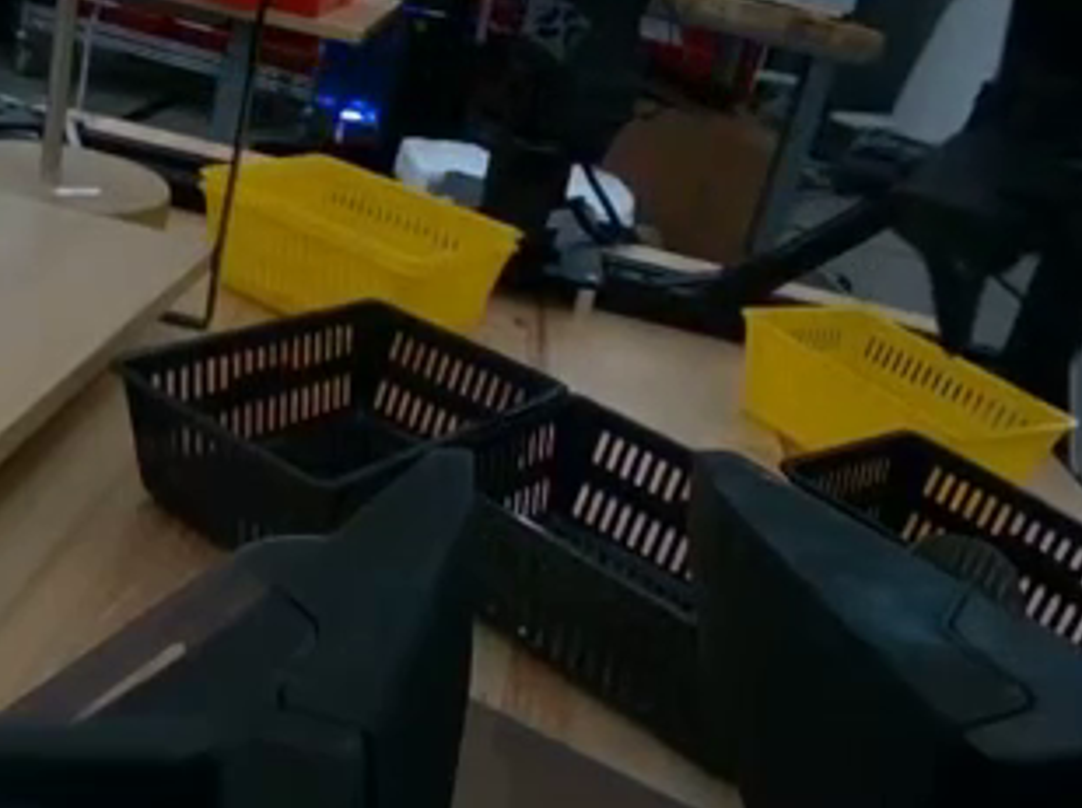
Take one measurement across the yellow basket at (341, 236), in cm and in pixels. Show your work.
Actual size ≈ 15.1 cm
Edges: (235, 220), (499, 272)
Apparent size = √((499 − 235)² + (272 − 220)²) = 269 px
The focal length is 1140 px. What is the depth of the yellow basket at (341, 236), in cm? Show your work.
Depth = focal length × actual size / apparent size = 1140 × 15.1 / 269 = 64.0 cm
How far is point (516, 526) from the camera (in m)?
0.389
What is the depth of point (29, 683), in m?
0.324
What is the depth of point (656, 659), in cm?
36.6
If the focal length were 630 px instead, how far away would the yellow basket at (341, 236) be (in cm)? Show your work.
Depth = focal length × actual size / apparent size = 630 × 15.1 / 269 = 35.4 cm
